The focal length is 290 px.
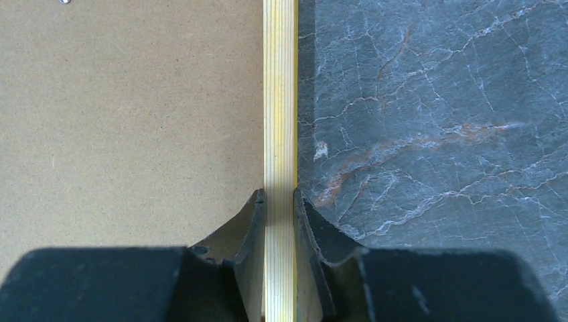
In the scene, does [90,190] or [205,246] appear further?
[90,190]

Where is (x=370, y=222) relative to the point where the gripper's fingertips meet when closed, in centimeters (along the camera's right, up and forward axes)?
(4.9, -1.6, 1.0)

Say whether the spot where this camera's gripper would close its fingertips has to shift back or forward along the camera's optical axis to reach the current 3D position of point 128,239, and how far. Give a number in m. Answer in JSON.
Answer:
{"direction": "forward", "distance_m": 0.030}

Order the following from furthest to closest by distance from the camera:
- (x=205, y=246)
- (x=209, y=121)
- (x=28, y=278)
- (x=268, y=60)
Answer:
(x=209, y=121)
(x=268, y=60)
(x=205, y=246)
(x=28, y=278)

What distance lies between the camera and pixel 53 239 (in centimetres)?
18.6

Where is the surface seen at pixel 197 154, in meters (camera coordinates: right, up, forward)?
(-0.050, 0.004, 0.168)

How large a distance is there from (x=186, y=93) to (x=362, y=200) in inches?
4.58

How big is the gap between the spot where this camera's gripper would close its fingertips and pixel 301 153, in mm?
27

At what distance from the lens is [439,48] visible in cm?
14.6

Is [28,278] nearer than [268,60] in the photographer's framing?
Yes

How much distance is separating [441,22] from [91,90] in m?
0.20

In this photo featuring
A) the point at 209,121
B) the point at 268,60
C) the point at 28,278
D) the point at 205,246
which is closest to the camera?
the point at 28,278

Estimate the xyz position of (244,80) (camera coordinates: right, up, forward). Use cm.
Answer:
(-2.1, 4.5, 16.1)

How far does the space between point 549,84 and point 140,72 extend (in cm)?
21.7

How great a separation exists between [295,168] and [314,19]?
0.08 m

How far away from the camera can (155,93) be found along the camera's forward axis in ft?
0.55

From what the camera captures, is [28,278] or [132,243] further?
[132,243]

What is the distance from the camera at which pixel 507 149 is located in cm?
14.6

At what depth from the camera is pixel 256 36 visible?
0.516 ft

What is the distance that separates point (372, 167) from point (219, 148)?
86 millimetres

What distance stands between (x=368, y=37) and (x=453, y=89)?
51 millimetres

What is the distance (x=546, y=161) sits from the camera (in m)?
0.14

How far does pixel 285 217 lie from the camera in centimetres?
14.4

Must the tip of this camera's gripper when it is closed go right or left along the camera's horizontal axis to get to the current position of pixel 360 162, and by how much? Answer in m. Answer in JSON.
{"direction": "right", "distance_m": 0.043}

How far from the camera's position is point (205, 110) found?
16.5 centimetres

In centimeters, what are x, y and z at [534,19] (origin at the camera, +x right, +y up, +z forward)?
(12.2, 6.9, 13.9)

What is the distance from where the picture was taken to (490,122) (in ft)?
0.48
